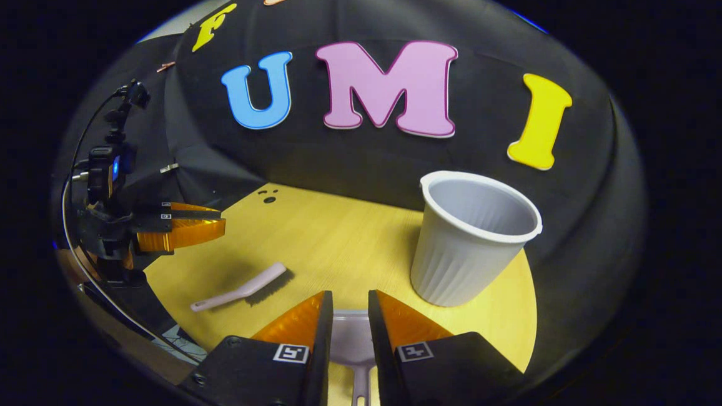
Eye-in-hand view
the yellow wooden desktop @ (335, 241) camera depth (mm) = 551
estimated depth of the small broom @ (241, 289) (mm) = 321
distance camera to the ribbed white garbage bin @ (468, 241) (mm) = 228
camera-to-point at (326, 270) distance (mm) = 455
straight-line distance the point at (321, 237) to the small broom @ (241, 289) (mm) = 290
